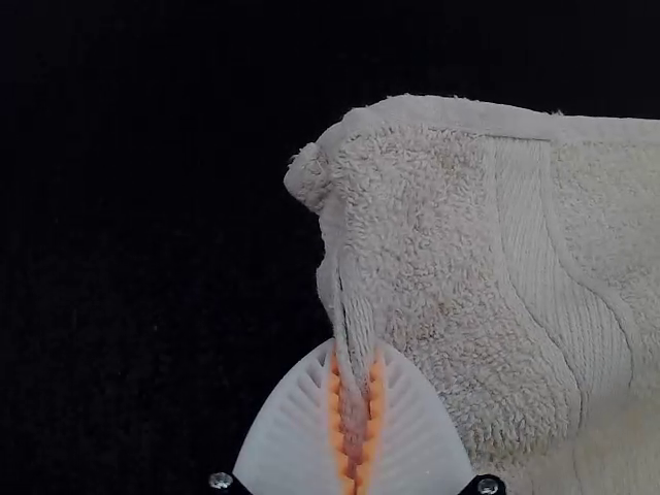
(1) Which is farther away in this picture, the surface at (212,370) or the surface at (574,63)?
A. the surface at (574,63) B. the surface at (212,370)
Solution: A.
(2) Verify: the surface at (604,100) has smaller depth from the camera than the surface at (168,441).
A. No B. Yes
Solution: A.
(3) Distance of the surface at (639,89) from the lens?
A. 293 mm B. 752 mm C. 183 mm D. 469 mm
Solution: A.
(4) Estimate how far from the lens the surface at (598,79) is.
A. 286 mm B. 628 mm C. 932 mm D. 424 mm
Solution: A.
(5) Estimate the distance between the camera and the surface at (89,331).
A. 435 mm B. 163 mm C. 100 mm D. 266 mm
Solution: B.
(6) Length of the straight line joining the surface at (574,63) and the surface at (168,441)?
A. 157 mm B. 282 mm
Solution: B.
